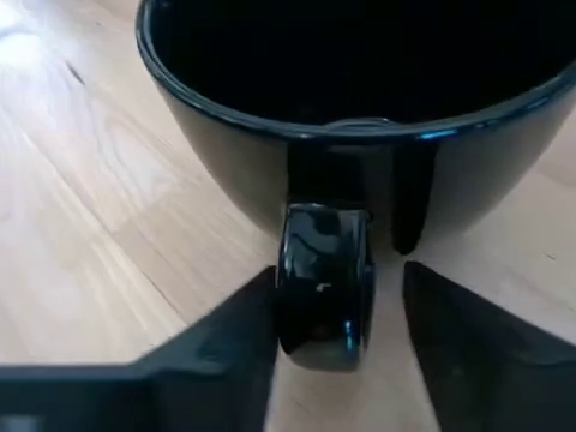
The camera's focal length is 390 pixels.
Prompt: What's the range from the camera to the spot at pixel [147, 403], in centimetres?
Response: 3.7 centimetres or so.

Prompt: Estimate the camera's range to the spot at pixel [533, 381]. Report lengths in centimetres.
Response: Around 5.4 centimetres.

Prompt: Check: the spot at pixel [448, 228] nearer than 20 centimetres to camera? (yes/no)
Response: yes

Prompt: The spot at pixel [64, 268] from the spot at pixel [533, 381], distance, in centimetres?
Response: Best guess: 16.9 centimetres.

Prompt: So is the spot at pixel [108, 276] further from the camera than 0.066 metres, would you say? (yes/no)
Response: yes

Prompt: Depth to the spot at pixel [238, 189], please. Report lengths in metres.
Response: 0.093 metres from the camera.

